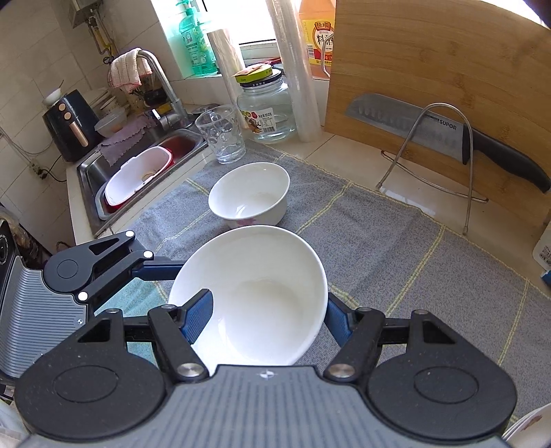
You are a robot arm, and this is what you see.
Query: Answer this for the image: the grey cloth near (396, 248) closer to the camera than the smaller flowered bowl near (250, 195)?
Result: Yes.
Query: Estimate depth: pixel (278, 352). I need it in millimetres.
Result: ~136 mm.
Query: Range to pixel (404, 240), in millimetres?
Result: ~280 mm.
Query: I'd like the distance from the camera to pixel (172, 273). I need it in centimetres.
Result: ~18.0 cm.
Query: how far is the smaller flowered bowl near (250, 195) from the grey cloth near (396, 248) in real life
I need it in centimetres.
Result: ~21.5 cm.
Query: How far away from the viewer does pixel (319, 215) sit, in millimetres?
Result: ~342 mm.
